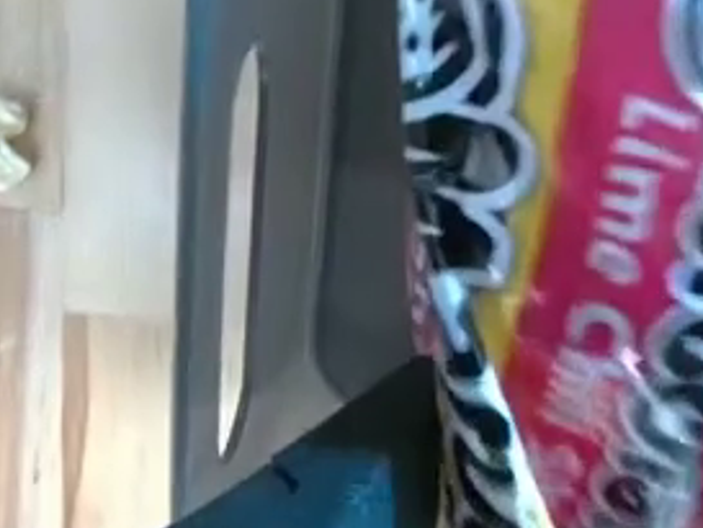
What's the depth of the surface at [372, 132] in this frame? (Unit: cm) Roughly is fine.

17 centimeters, roughly.

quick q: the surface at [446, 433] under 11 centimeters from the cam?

yes

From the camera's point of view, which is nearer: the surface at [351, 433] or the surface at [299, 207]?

The surface at [351, 433] sits closer.

